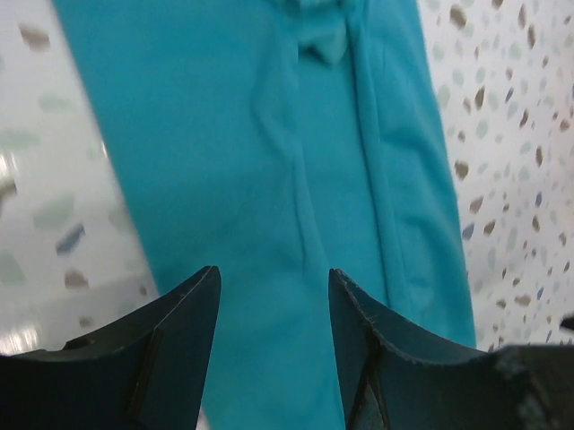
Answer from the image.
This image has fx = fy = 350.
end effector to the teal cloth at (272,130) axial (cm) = 10
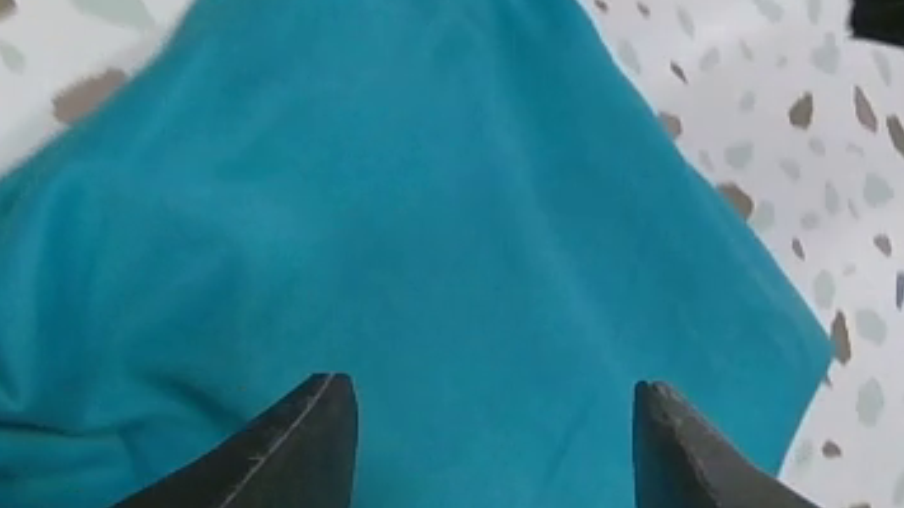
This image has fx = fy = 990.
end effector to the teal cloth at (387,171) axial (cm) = 10
